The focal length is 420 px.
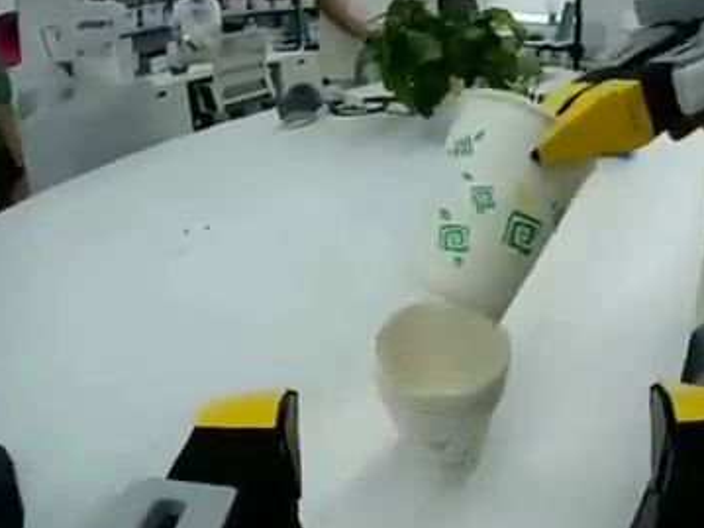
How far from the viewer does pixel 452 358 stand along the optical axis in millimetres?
208

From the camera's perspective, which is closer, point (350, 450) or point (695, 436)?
point (695, 436)

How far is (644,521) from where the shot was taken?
0.597 ft

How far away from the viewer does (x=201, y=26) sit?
3425mm

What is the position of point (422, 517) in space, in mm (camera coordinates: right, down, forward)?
(32, 165, 231)

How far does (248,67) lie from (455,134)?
10.463ft

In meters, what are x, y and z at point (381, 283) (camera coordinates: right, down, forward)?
(0.031, 0.021, 0.446)

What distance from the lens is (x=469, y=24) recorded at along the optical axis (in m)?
0.709

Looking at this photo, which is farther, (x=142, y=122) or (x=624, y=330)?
(x=142, y=122)

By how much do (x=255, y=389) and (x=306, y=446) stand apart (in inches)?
2.96

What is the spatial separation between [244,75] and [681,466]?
3.303 m

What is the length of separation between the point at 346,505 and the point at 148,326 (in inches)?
11.45

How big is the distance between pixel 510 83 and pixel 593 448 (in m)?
0.717

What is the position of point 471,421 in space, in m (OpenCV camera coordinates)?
(0.058, 0.085, 0.204)

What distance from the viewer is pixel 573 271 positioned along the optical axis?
1.345 ft

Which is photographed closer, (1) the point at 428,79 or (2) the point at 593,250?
(2) the point at 593,250

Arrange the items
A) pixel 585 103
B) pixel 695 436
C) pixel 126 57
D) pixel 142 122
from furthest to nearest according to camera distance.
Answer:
1. pixel 126 57
2. pixel 142 122
3. pixel 585 103
4. pixel 695 436

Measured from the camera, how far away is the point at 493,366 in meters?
0.199

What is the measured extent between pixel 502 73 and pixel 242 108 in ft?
8.850

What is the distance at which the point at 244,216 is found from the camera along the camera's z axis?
2.020 ft

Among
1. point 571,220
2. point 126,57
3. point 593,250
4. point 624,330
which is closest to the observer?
point 624,330

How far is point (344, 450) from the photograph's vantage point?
0.933ft

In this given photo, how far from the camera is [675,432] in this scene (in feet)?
0.215
